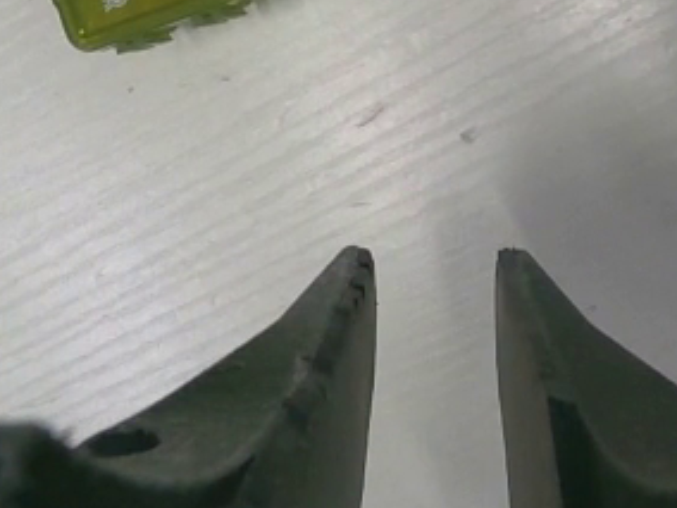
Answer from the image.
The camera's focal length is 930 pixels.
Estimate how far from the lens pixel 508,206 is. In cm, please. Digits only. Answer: 18.5
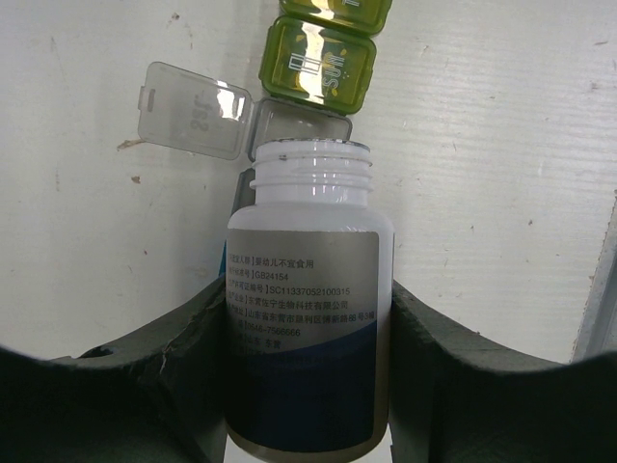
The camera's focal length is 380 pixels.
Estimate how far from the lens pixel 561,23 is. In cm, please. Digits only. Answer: 16.3
